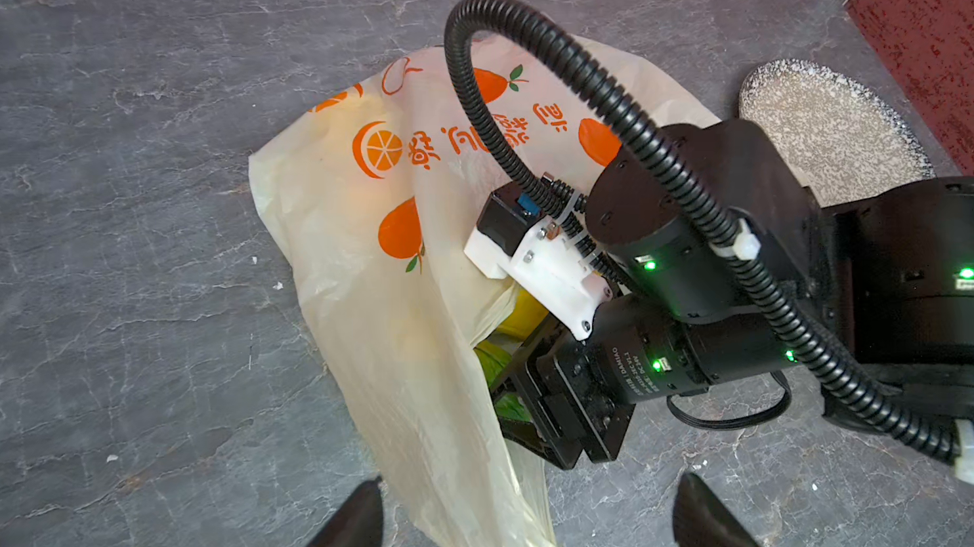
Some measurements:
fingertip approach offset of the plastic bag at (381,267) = 16.8 centimeters
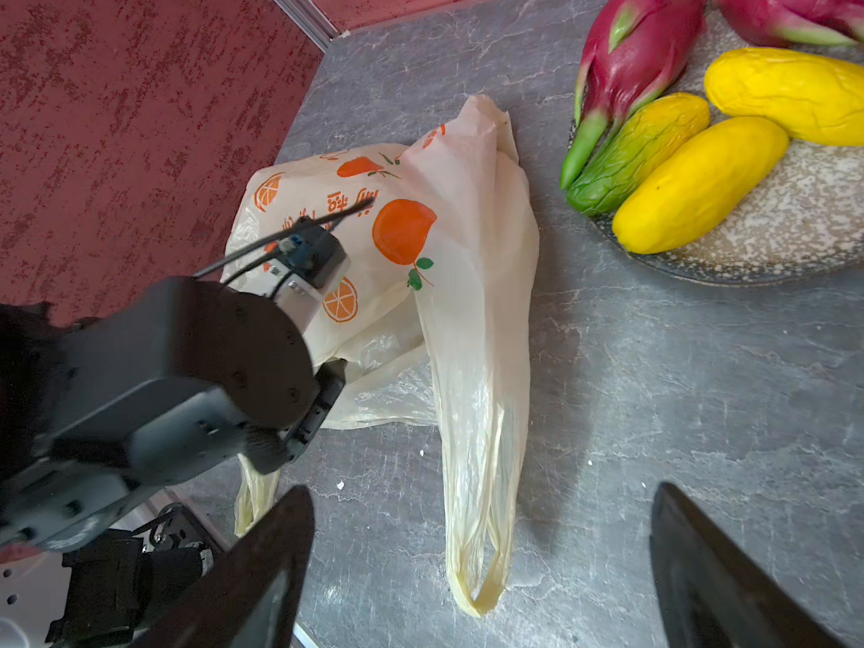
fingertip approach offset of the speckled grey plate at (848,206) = 20.6 centimeters
